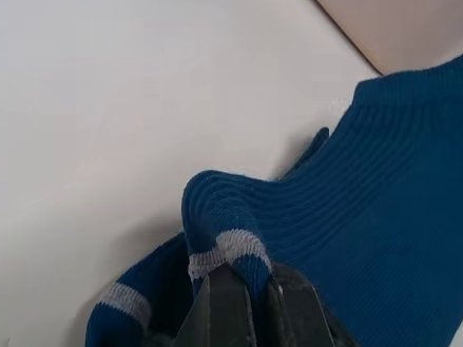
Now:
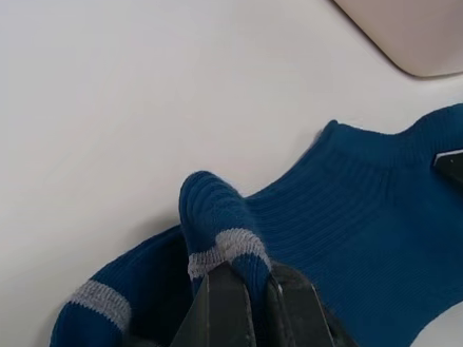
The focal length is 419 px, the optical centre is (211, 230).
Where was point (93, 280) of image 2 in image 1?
[119, 282]
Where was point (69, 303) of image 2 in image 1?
[99, 304]
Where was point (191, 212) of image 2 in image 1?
on the gripper
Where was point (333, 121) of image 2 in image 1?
[322, 126]
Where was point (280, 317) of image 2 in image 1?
on the gripper
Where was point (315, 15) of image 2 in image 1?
[302, 16]
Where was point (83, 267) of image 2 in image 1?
[104, 266]
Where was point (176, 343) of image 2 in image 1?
on the gripper
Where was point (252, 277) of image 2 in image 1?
on the gripper
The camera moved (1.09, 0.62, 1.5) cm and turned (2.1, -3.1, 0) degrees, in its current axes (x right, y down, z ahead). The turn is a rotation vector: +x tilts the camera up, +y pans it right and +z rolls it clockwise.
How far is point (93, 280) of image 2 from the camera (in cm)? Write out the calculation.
Match in image 1: (119, 282)
Lens distortion: small
Corrected for the turn = (119, 282) rotated by (-2.1, 3.1, 0) degrees = (142, 297)
Parallax in x = 142 − 93 = 49 px
Pixels from centre = 142 − 211 = -69 px
Depth = (focal length × move right − pixels from centre × move ahead) ÷ parallax = (419 × 1.09 − (-69) × 1.5) ÷ 49 = (456.71 − (-103.5)) ÷ 49 = 560.21 ÷ 49 = 11.4 cm
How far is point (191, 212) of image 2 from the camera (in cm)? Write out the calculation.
Match in image 1: it moves with the camera, so can't triangulate
Estimated depth ≈ 10.5 cm
